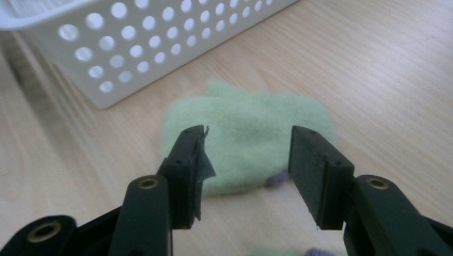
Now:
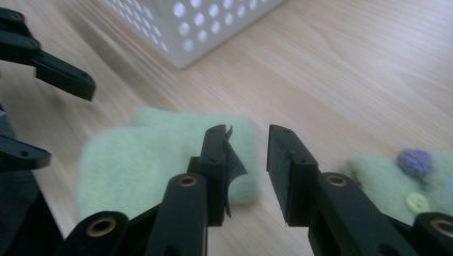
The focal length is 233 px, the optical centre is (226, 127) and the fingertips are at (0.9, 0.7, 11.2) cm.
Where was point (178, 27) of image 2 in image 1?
[88, 70]
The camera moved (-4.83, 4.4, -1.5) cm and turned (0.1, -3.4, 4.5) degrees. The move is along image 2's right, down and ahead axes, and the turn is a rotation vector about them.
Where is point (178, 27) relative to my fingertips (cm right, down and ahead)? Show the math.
Same point in image 1: (88, 70)
Lens distortion: small
With the camera's turn undone = (88, 70) rotated by (-0.1, 3.4, -4.5) degrees = (102, 82)
Parallax in x = 102 - 178 = -76 px
Pixels from centre = 102 - 226 = -124 px
Depth = (focal length · move right - pixels from centre · move ahead) / parallax = (233 · (-4.83) - (-124) · (-1.5)) / (-76) = (-1125.39 - 186) / (-76) = -1311.39 / (-76) = 17.3 cm
Right of the camera ≈ -3.5 cm
Down from the camera ≈ -7.6 cm
Offset = (right, down, depth) - fingertips = (-3.5, -7.6, 17.3) - (0.9, 0.7, 11.2) = (-4.4, -8.3, 6.1) cm
Between the fingers? no
